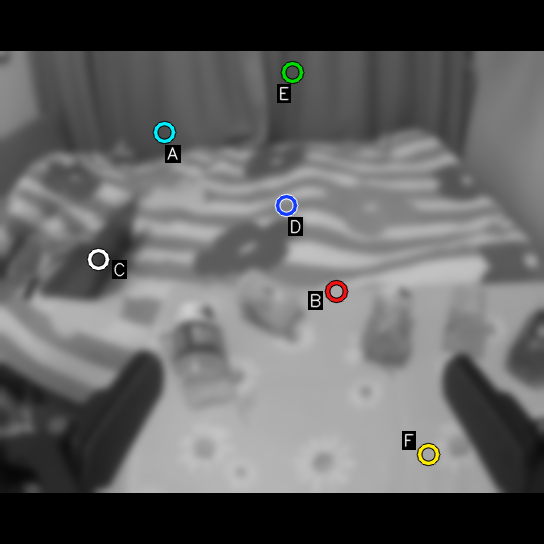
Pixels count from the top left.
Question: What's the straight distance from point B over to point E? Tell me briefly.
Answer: Roughly 48.9 in.

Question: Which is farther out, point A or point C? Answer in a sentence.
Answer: The more distant is point A.

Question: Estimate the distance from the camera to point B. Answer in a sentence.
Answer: It's roughly 19.3 in from the lens.

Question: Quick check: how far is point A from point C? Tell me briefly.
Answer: Approximately 39.2 in.

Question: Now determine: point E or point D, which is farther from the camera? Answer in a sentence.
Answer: The more distant is point E.

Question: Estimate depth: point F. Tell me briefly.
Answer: 11.4 in or so.

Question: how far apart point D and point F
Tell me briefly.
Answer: Somewhere around 31.8 in.

